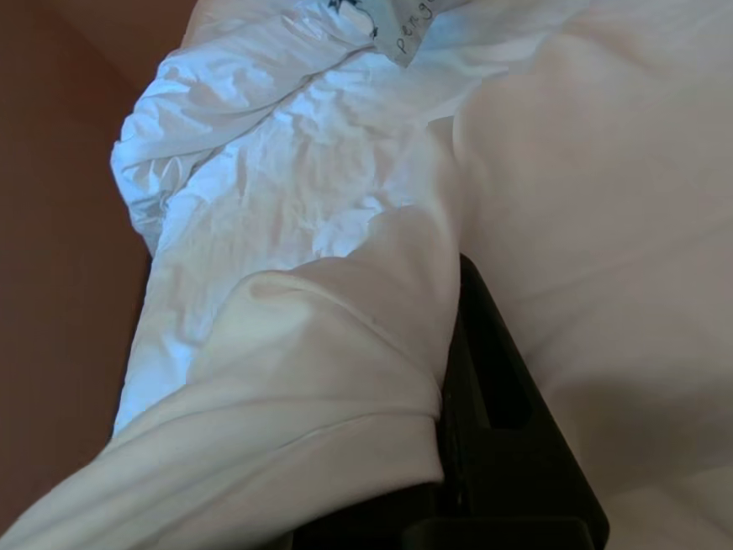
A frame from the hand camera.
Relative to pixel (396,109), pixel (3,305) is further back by 0.70m.
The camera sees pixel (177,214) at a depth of 1.10m.
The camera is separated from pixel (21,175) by 1.80m.
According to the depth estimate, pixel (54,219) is 1.85m from the camera.
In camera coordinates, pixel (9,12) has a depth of 1.99m.
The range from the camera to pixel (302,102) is 1.06m.
